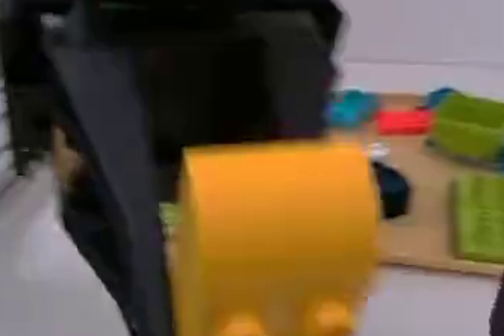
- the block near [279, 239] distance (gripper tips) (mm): 13
